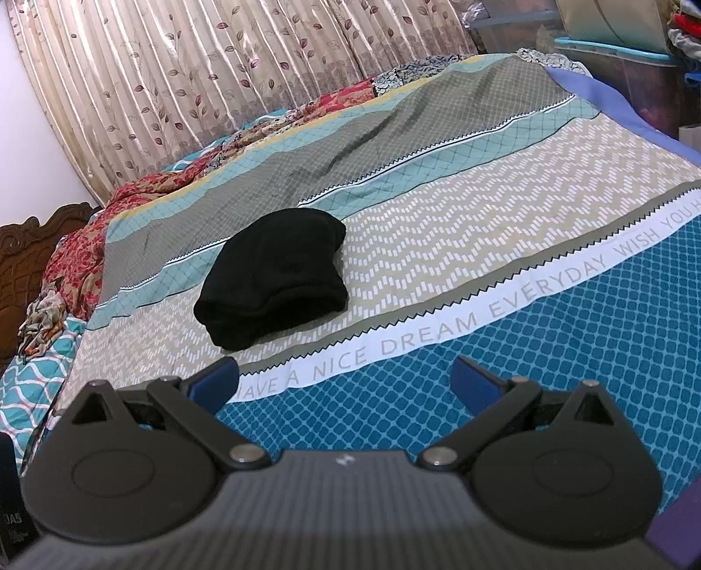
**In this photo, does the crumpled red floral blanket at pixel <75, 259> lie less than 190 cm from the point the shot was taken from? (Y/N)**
Y

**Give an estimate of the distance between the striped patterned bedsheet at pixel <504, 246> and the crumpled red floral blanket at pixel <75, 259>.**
About 123.9 cm

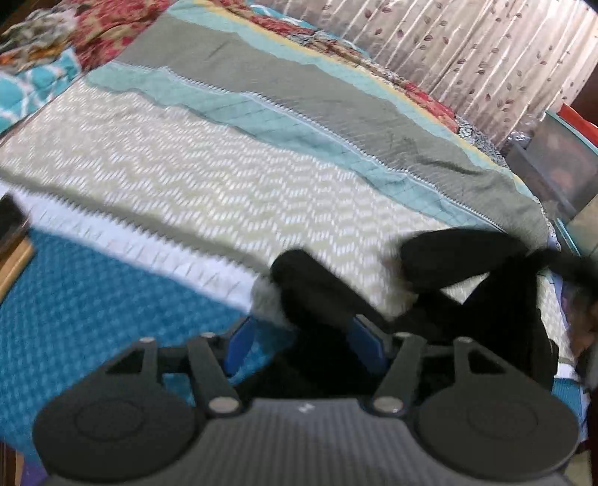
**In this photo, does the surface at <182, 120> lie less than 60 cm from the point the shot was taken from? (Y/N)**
Y

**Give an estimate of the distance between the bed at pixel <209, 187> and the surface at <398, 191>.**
About 37.2 cm

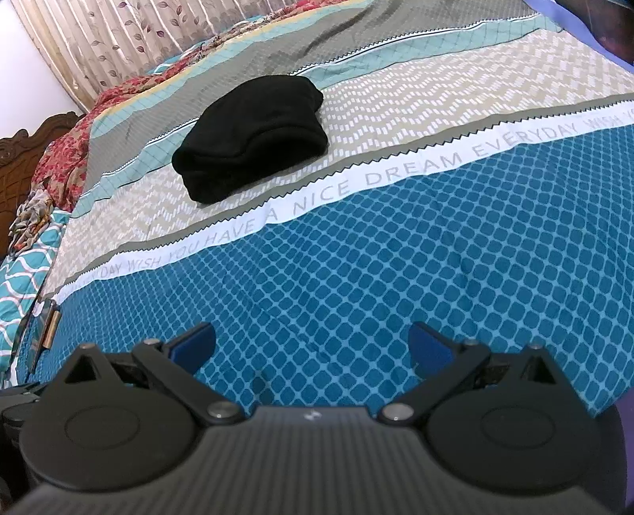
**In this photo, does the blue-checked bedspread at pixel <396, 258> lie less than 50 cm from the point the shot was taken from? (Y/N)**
Y

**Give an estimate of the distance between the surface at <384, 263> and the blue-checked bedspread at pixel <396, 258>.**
About 1.0 cm

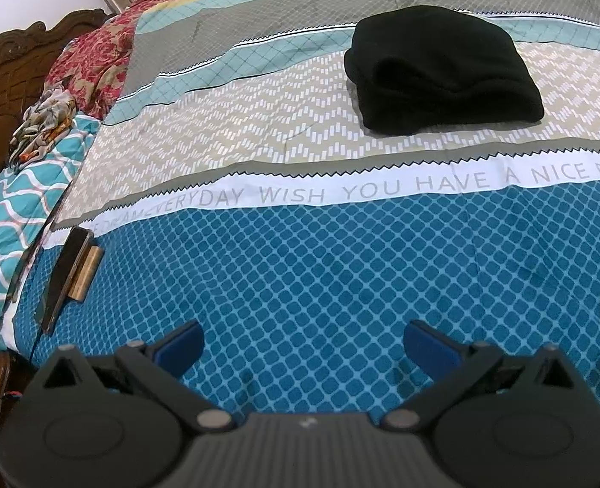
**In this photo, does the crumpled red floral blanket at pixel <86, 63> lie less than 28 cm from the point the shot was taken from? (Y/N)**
N

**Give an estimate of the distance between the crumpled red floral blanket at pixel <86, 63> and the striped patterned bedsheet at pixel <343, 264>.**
About 95.5 cm

